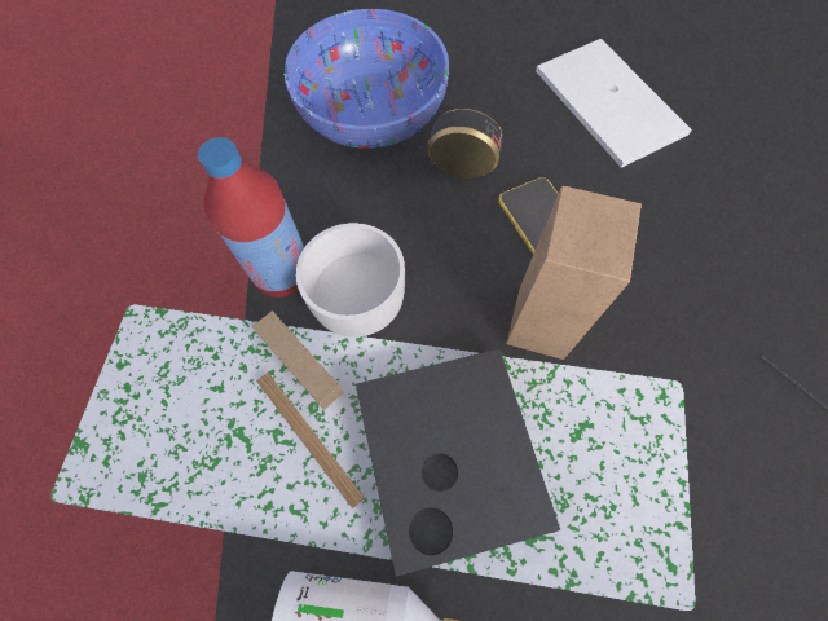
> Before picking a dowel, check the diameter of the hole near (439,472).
3.4 cm
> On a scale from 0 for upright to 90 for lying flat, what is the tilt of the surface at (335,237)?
2°
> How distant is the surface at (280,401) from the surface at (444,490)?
18.6 cm
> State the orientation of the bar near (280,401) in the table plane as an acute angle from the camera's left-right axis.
49°
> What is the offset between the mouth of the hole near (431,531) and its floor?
2.4 cm
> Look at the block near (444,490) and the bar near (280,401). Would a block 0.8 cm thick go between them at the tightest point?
Yes
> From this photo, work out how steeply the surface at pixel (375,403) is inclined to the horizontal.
0°
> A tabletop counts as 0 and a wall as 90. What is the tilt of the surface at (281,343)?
0°
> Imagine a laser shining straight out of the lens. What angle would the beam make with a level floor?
67°
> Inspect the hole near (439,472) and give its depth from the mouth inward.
1.9 cm
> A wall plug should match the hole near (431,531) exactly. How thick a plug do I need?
3.9 cm
